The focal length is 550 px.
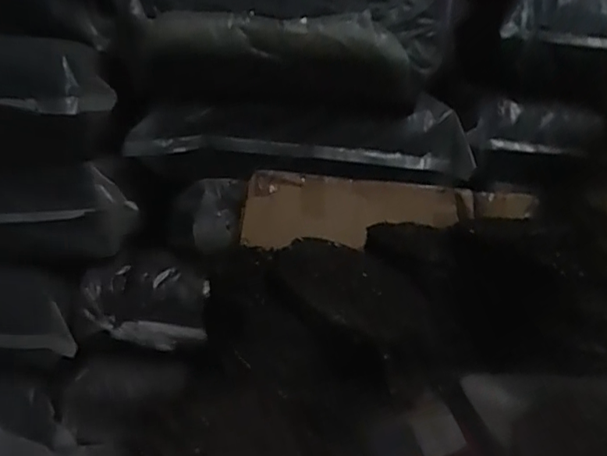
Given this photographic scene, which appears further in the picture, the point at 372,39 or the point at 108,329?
the point at 108,329

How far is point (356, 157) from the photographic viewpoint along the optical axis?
3.428ft

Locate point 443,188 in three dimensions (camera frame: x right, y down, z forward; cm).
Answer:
(25.8, -7.3, 101.3)

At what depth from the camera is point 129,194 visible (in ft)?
3.370

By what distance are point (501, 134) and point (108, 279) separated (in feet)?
2.667

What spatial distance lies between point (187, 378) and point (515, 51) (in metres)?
0.869

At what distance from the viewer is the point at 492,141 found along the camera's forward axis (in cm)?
105.9

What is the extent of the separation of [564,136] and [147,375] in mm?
933

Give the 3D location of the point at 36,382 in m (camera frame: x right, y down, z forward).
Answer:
(-0.510, 0.296, 1.048)

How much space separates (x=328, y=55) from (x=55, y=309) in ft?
2.288

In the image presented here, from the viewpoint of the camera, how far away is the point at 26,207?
1035 millimetres

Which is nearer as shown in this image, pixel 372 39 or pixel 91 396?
pixel 372 39

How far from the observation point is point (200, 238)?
1.058 metres

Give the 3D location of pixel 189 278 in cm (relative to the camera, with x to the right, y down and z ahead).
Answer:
(-22.4, 9.9, 108.5)

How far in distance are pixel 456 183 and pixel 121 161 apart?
2.078ft

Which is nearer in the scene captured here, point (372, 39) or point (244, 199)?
point (372, 39)

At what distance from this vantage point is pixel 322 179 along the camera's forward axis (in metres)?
1.019

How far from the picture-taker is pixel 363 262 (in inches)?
30.08

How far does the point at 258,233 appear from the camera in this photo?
3.610ft

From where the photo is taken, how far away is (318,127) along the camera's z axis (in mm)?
1032

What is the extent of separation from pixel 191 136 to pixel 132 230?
21.6cm
